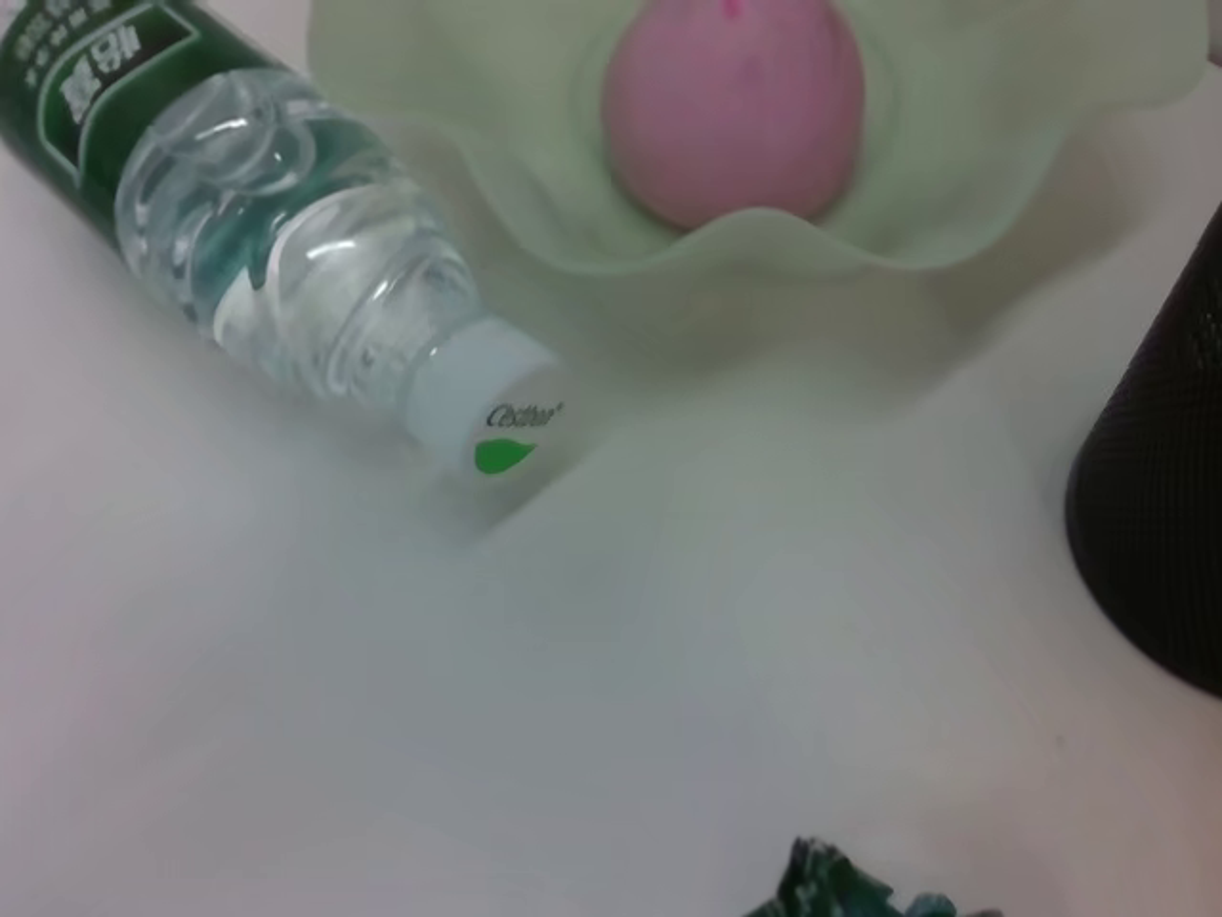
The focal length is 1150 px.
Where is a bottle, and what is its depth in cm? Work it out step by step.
Position in the image: (260, 211)
Edge pixels: (196, 323), (352, 121)
Span in pixels = √((352 - 196)² + (323 - 121)²) = 255 px
True span ≈ 5.5 cm
Depth = focal length · true span / span in pixels = 1150 · 5.5 / 255 = 24.8 cm
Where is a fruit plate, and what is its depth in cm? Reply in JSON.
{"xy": [982, 85], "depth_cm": 30.5}
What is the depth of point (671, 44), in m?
0.271
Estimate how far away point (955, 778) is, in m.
0.224
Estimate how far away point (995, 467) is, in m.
0.260
